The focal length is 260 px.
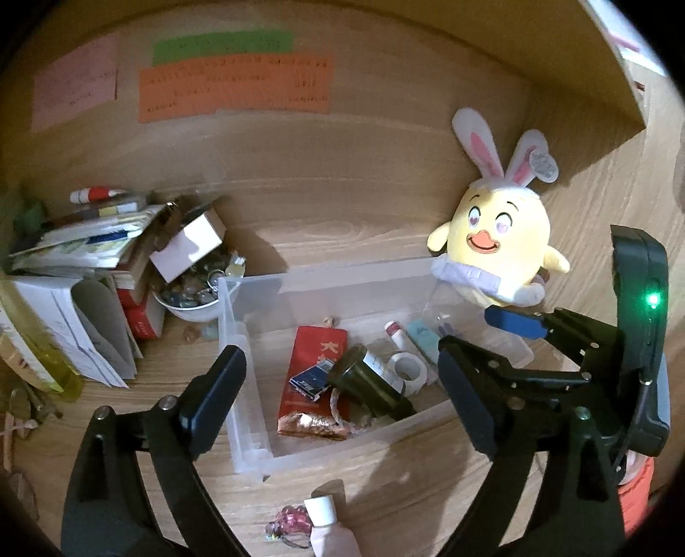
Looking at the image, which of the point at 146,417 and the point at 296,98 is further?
the point at 296,98

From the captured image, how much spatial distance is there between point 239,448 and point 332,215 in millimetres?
282

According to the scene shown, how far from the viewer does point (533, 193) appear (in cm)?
27.0

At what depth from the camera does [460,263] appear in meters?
0.31

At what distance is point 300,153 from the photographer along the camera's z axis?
0.27 m

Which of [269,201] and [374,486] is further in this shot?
[269,201]

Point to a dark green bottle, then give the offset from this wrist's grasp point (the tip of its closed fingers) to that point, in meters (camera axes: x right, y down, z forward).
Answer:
[368,386], offset (0.020, 0.047, 0.054)

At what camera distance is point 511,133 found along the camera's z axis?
12.39 inches

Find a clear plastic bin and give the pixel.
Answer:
(253, 429)

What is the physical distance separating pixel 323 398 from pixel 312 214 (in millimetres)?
217

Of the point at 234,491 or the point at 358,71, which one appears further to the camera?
the point at 358,71

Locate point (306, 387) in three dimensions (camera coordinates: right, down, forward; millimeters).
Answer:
(-29, 89, 200)

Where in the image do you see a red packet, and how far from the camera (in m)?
(315, 351), 0.253 m

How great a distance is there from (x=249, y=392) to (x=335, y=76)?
324 mm

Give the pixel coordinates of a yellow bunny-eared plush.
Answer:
(497,249)

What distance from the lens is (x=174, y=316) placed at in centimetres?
26.5

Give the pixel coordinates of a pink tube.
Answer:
(330, 527)

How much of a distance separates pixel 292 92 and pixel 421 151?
181 millimetres

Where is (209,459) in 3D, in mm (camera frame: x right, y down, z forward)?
(-109, 151, 159)

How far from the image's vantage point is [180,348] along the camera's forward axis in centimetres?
23.6

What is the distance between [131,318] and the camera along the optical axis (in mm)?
197

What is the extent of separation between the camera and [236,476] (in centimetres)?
15.3
